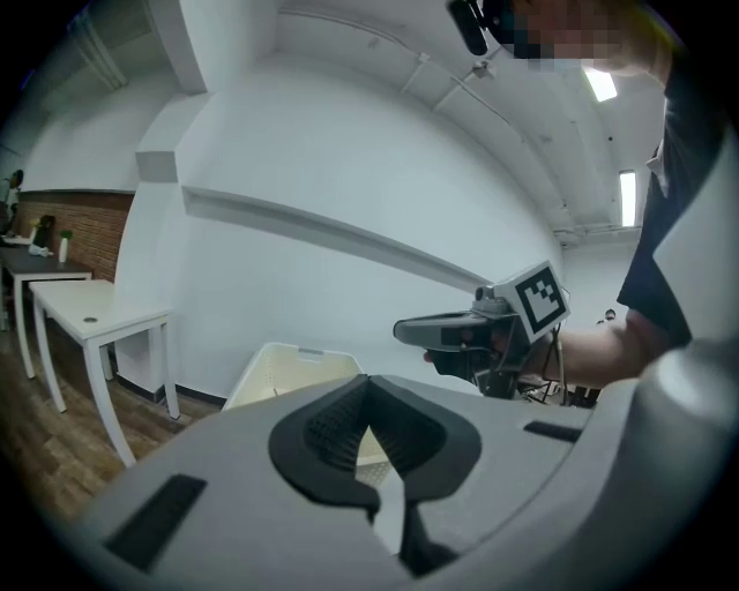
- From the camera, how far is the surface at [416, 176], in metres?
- 1.197 metres
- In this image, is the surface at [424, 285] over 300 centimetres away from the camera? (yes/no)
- no
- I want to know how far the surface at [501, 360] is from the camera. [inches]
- 5.8 inches
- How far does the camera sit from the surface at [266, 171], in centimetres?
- 82.9 centimetres
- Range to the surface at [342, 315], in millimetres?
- 1193 millimetres
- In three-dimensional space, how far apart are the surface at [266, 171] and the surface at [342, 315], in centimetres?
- 105.7 centimetres
